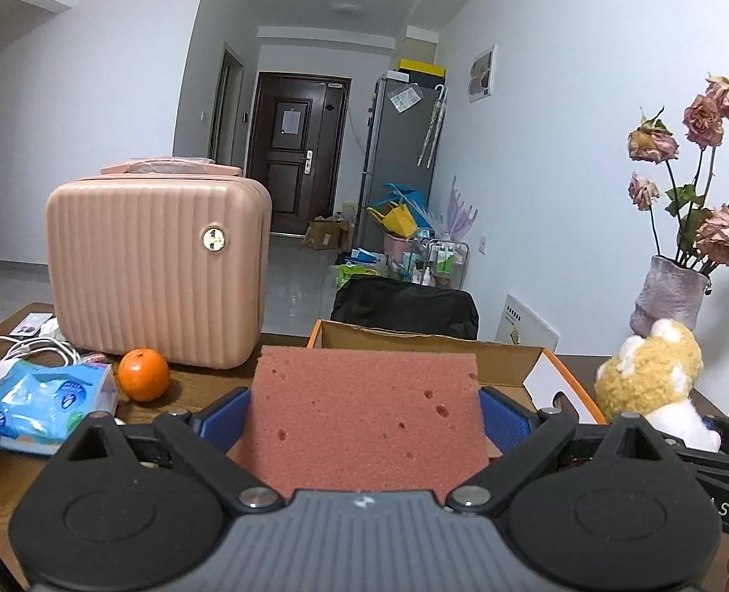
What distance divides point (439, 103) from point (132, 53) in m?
2.46

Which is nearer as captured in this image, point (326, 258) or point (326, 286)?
point (326, 286)

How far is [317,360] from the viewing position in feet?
0.50

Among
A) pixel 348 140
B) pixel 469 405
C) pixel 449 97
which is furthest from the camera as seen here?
pixel 348 140

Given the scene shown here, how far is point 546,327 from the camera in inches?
47.44

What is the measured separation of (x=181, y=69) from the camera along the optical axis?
195.7 centimetres

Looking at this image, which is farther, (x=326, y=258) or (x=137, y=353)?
(x=326, y=258)

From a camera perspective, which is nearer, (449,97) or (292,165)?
(449,97)

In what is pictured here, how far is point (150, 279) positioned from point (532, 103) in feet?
5.37

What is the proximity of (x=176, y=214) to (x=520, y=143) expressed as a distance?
1587mm

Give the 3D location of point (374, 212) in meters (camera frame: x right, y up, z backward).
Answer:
(0.073, 0.632, -2.722)

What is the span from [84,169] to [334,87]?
3.11 m

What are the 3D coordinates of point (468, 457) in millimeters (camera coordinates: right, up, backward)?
(37, -58, -118)

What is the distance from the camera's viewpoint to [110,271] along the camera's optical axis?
0.36 meters

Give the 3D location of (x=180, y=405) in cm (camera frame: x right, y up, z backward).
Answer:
(-20.9, -12.3, -36.4)

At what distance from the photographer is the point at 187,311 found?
391mm

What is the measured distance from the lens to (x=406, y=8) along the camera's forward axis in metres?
2.70

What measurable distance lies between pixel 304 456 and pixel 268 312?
8.193ft

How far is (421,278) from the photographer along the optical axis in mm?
2093

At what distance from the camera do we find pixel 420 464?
0.12m

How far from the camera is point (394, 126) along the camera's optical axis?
270.0 cm

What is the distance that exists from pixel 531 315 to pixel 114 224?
135.1cm

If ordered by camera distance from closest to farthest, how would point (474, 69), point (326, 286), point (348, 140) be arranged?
point (474, 69)
point (326, 286)
point (348, 140)
